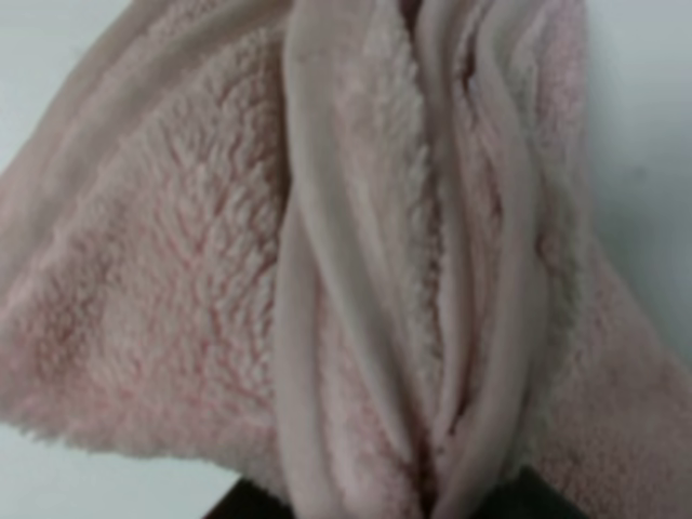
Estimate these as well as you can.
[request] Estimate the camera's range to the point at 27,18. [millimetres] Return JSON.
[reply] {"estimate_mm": 205}
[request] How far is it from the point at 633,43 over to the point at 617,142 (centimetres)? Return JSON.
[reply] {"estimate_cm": 3.0}
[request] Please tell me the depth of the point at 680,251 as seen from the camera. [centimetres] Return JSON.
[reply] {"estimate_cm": 20.9}
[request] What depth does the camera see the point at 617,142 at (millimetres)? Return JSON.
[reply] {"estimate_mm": 204}
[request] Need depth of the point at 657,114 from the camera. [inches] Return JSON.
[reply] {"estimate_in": 8.0}
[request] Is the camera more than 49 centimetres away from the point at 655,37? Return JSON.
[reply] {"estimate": false}
